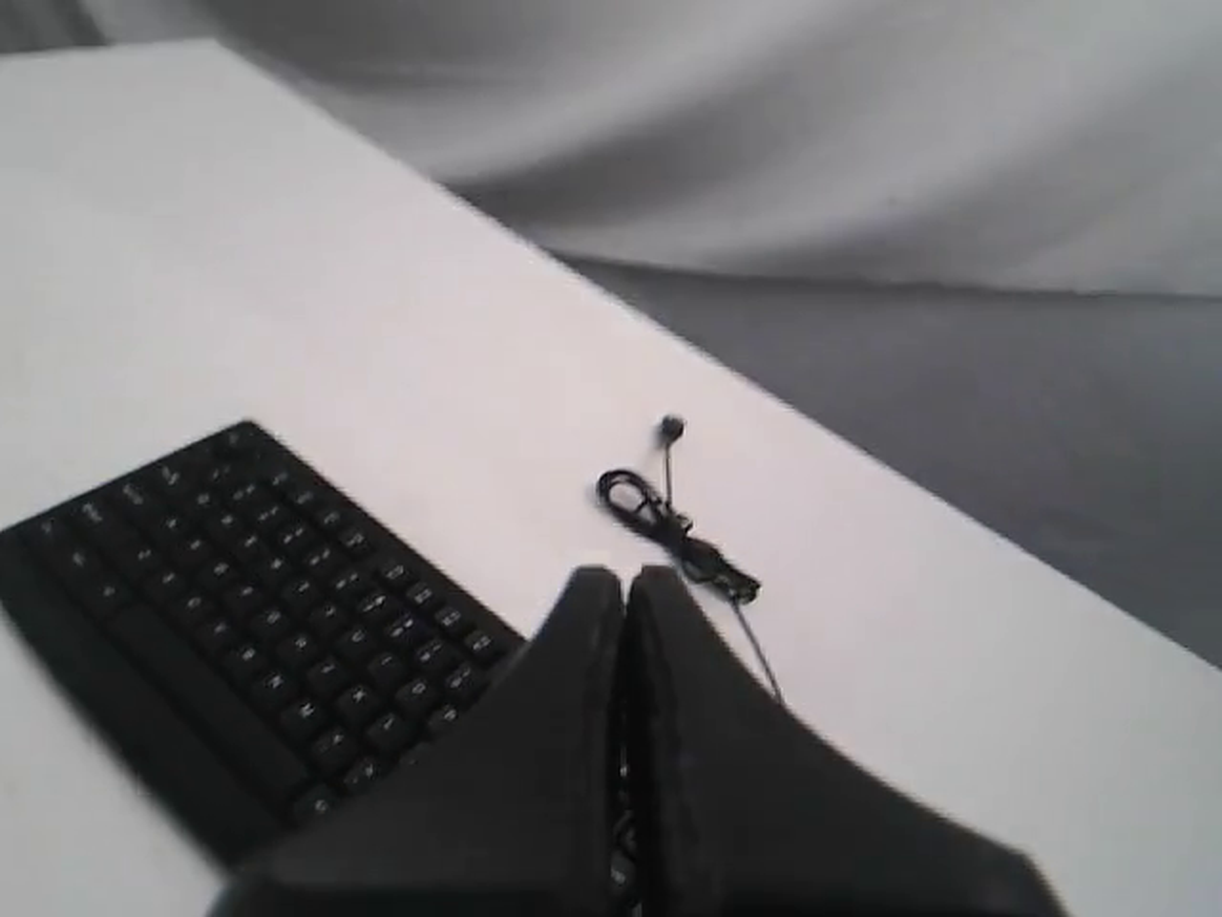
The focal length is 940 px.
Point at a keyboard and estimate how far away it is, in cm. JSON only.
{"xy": [260, 648], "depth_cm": 40.3}
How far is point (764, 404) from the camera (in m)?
0.677
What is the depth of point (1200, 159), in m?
0.706
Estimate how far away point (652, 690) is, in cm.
8.7
